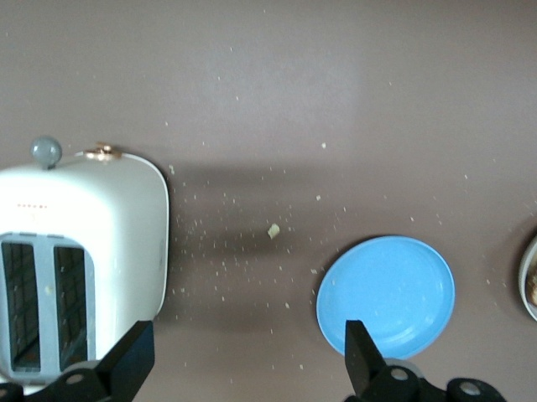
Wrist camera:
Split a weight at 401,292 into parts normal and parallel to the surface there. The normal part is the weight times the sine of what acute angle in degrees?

89°

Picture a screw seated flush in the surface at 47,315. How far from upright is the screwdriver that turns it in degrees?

6°

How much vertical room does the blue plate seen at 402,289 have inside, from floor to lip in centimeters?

1.9 centimeters

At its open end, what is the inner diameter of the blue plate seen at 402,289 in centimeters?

19.1 centimeters

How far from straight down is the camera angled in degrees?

13°

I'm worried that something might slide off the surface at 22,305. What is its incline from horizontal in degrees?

80°

